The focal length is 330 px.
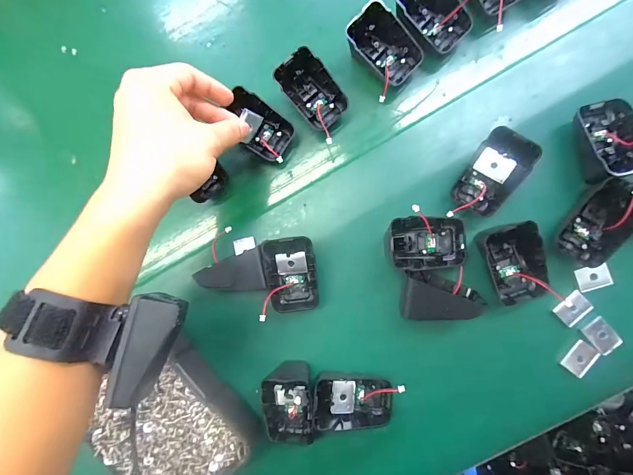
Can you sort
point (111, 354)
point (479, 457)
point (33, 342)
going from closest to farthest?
1. point (33, 342)
2. point (111, 354)
3. point (479, 457)

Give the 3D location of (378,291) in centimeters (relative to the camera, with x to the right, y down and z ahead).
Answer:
(5.8, 5.0, 31.3)

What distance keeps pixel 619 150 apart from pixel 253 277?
33.2 centimetres

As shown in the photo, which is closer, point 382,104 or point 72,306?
point 72,306

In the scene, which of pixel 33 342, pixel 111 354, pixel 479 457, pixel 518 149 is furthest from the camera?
pixel 479 457

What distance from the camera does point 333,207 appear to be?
32.0cm

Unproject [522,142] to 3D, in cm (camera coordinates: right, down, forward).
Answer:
(16.6, -7.6, 26.8)

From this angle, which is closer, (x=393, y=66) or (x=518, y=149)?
(x=518, y=149)

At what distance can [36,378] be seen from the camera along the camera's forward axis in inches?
7.11

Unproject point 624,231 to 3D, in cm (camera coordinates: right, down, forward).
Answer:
(24.5, -0.5, 26.5)

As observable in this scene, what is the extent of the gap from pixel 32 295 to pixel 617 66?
47.8cm

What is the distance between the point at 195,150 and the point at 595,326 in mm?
358

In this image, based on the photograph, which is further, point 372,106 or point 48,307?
point 372,106

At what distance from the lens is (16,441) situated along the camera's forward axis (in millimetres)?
172

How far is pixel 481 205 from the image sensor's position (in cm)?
29.8

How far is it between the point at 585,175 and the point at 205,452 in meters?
0.41

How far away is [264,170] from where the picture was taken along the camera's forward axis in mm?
344

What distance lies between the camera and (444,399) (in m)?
0.31

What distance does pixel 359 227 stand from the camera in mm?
312

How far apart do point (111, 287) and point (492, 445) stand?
33.4 centimetres

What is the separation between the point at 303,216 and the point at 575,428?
0.54 m

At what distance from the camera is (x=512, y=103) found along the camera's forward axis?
30.8cm

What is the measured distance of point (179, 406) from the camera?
289mm
